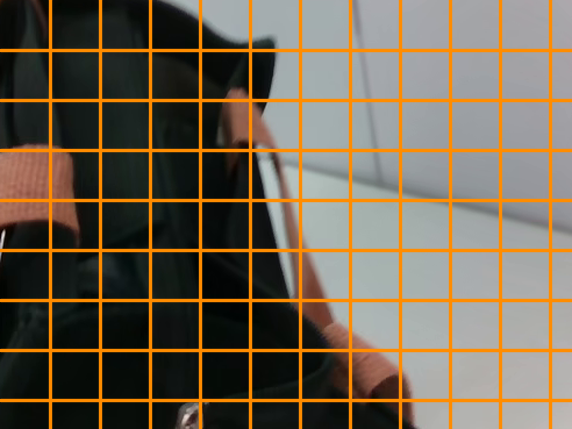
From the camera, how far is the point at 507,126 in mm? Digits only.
646

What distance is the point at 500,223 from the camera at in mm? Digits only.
664

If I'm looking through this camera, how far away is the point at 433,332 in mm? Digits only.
529

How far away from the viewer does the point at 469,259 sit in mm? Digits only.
613

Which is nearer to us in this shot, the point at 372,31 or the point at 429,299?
point at 429,299

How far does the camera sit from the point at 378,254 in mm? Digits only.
650

